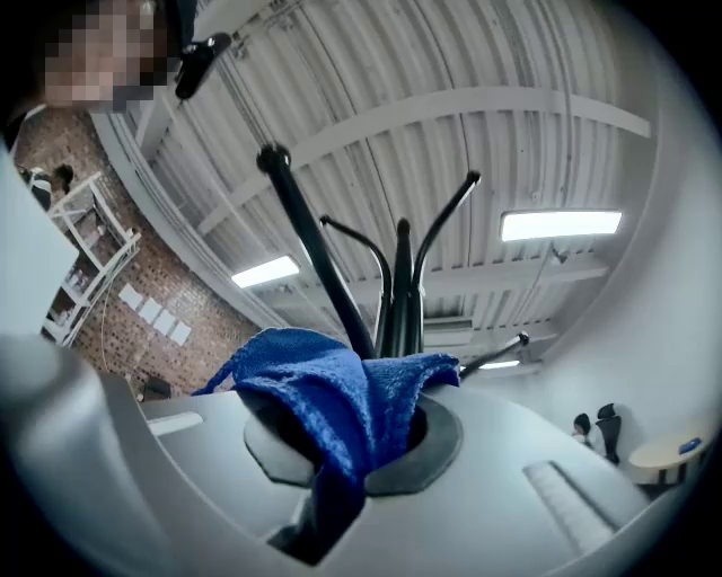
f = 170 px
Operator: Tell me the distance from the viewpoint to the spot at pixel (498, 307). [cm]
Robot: 238.6 centimetres.
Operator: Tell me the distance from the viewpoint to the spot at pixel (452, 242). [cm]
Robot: 176.5 centimetres.
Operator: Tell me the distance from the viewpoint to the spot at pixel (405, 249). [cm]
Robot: 24.1 centimetres.
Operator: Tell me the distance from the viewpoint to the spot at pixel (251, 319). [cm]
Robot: 312.6 centimetres.
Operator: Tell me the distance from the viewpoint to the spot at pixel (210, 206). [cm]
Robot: 196.3 centimetres.
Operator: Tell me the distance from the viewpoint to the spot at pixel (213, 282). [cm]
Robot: 248.0 centimetres.
